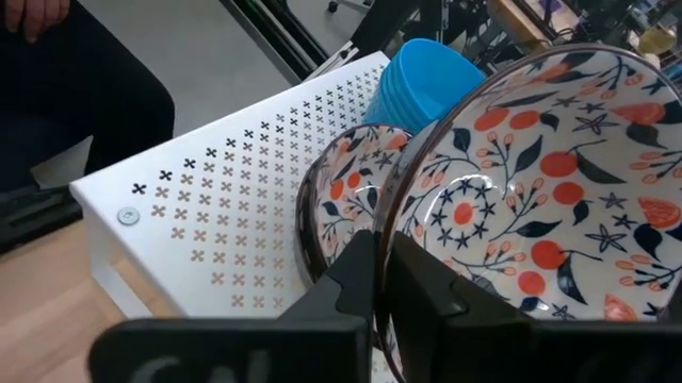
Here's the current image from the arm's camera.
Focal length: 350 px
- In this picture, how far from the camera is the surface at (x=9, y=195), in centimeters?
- approximately 25.7 centimeters
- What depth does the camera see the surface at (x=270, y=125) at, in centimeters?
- approximately 26.5 centimeters
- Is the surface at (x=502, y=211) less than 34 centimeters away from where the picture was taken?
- yes
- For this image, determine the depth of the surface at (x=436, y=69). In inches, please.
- approximately 13.1 inches
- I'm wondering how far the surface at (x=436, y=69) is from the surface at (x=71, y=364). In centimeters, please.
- approximately 39.5 centimeters
